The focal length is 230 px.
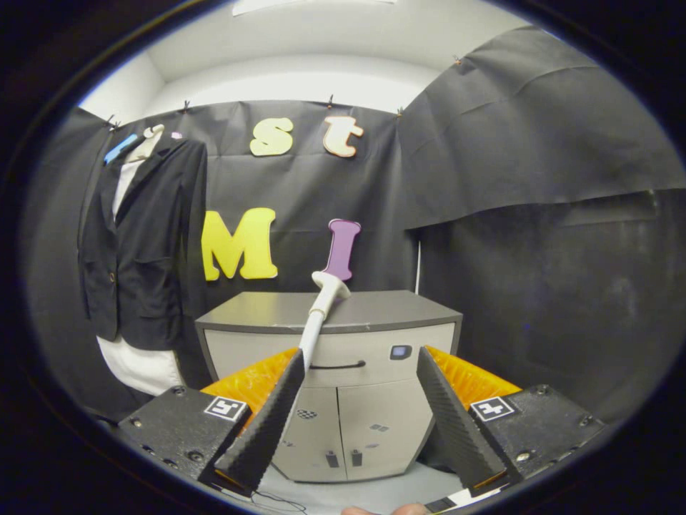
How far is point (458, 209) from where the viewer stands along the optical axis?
0.632 metres

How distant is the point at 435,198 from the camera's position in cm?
74.8

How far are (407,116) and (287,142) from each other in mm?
590

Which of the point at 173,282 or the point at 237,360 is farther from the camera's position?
the point at 173,282

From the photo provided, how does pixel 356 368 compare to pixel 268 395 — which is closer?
pixel 268 395

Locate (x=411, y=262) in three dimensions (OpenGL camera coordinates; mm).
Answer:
(301, -23, -989)

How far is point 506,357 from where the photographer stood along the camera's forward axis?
0.442m

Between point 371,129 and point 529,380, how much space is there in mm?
1321

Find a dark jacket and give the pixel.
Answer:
(141, 250)

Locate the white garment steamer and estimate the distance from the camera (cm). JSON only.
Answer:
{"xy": [321, 311], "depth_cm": 42.1}

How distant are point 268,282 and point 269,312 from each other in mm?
473

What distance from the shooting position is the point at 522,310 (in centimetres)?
42.3

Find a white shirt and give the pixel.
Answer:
[141,368]

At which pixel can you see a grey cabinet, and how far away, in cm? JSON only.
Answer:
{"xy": [330, 386], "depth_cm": 38.5}

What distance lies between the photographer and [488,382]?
0.265 ft

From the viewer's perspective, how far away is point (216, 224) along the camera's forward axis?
2.707 ft

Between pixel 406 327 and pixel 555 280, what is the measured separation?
1.176 feet

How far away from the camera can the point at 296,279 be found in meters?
0.952

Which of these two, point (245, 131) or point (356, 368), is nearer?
point (356, 368)

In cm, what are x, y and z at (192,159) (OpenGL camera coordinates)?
(-40.6, 29.4, -45.2)

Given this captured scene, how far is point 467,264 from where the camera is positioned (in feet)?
2.142
